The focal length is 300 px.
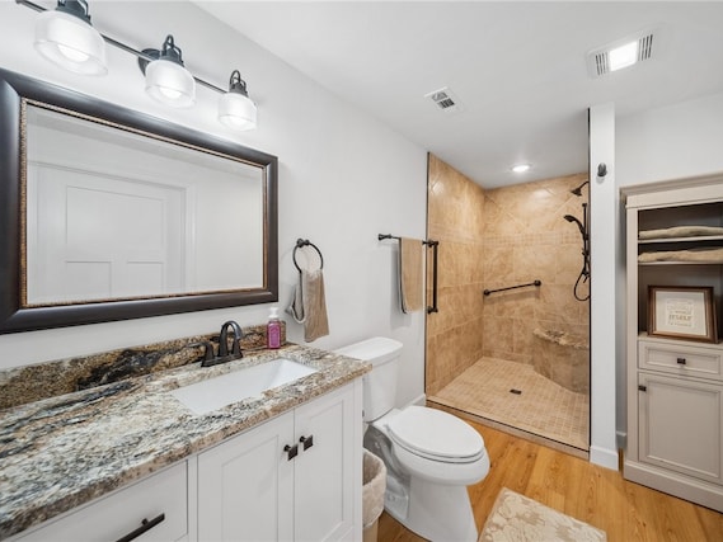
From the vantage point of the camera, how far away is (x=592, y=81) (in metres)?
1.66

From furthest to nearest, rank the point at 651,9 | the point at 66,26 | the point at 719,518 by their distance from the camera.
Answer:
the point at 719,518, the point at 651,9, the point at 66,26

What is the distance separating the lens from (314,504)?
1.01 m

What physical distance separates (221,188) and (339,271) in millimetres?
799

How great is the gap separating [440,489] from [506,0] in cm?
216

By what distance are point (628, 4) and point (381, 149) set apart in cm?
139

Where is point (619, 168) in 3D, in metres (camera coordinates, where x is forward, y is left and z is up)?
(2.09, -1.86, 0.74)

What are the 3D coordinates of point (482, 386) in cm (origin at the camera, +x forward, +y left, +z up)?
(304, -125, -119)

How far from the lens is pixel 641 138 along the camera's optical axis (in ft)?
6.55

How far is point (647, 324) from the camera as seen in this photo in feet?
5.88

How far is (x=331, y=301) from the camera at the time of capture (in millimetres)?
1818

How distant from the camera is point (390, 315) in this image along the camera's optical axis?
7.45 feet

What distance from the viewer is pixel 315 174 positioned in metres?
1.72

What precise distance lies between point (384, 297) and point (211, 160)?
4.57 ft

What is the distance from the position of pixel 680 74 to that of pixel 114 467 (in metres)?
2.84

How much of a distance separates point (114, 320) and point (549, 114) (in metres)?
2.64

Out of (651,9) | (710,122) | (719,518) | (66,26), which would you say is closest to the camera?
(66,26)

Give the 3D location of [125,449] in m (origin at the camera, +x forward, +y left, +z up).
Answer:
(0.67, 0.50, -0.38)

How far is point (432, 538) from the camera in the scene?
1.43 m

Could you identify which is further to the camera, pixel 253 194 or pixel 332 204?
pixel 332 204

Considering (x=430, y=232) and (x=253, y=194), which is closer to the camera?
(x=253, y=194)

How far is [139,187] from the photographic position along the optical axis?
112cm
